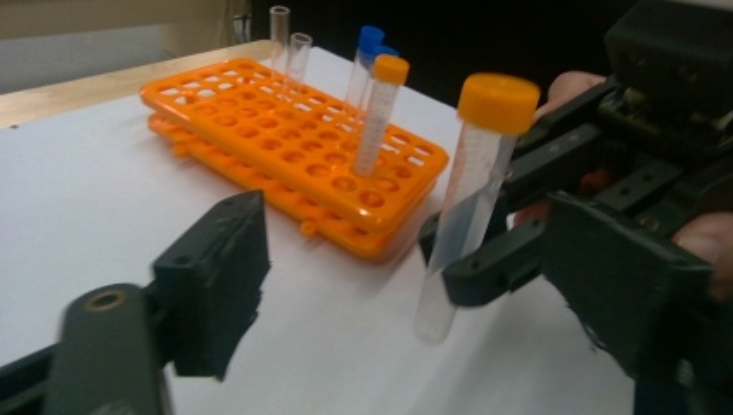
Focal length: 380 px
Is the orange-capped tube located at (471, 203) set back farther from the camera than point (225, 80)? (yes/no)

no

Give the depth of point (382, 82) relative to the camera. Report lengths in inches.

~8.9 inches

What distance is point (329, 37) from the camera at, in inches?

~52.6 inches

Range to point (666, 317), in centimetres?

~6.3 centimetres

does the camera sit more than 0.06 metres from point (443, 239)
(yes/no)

yes

